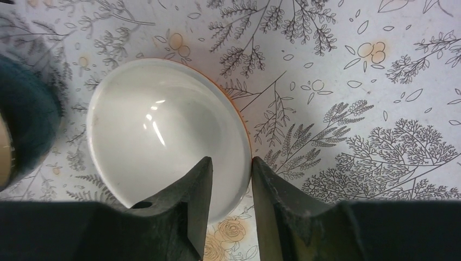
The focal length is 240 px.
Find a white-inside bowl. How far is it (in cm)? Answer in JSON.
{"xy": [163, 120], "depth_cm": 18.8}
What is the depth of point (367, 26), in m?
0.15
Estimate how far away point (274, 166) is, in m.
0.20
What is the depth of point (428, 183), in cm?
17.1
